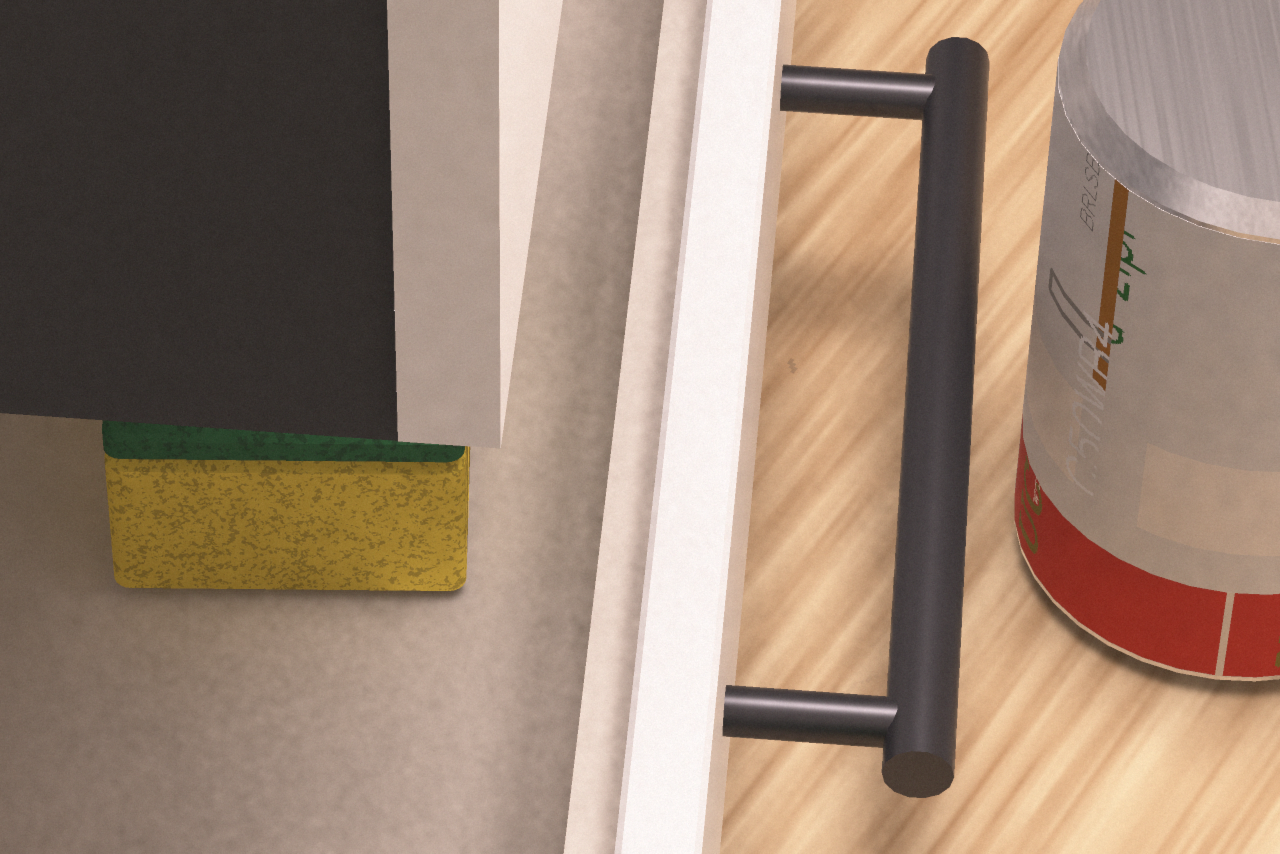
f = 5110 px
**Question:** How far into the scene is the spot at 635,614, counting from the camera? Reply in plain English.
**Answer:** I'd say 75.7 cm.

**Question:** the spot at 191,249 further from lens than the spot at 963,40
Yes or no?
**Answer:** no

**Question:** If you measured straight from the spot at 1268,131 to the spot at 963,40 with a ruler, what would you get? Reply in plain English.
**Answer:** Around 9.7 cm.

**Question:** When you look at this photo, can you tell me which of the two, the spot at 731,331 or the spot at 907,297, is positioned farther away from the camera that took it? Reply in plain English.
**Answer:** The spot at 907,297 is deeper.

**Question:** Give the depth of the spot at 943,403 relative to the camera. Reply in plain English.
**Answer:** The spot at 943,403 sits about 81.8 cm away.

